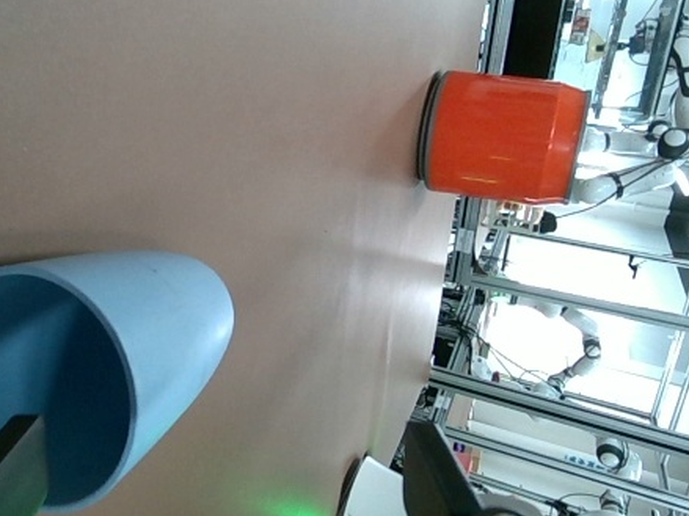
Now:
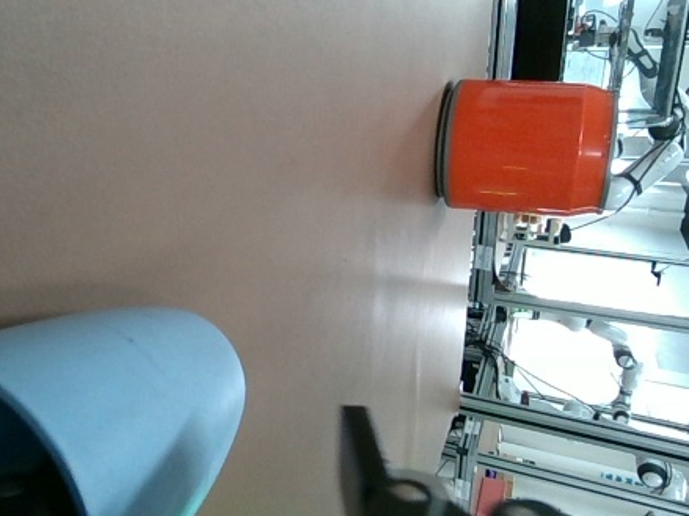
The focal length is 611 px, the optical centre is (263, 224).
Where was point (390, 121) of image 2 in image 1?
[376, 108]
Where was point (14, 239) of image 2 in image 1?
[66, 192]
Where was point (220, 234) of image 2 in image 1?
[219, 199]
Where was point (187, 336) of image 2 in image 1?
[194, 273]
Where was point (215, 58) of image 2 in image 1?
[224, 52]
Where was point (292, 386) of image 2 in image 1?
[272, 336]
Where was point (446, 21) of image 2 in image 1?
[437, 15]
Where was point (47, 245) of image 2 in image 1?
[88, 199]
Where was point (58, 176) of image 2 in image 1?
[99, 145]
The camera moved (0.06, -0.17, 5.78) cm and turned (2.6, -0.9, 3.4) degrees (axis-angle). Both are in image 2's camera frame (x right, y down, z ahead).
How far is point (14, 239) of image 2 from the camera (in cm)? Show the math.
Match in image 1: (66, 192)
Lens distortion: small
Without the rotation = (66, 192) rotated by (-2.6, 0.9, -3.4) degrees = (76, 231)
Shift in x = 76 - 14 = 62 px
Pixels from centre = 76 - 263 = -187 px
Depth = (focal length · move right - pixels from centre · move ahead) / shift = (611 · 0.06 - (-187) · 5.78) / 62 = (36.66 - (-1080.86)) / 62 = 1117.52 / 62 = 18.0 cm
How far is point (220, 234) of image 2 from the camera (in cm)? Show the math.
Match in image 1: (219, 199)
Lens distortion: small
Without the rotation = (219, 199) rotated by (-2.6, 0.9, -3.4) degrees = (228, 229)
Shift in x = 228 - 220 = 8 px, too small to triangulate
Estimated depth ≈ 29.5 cm
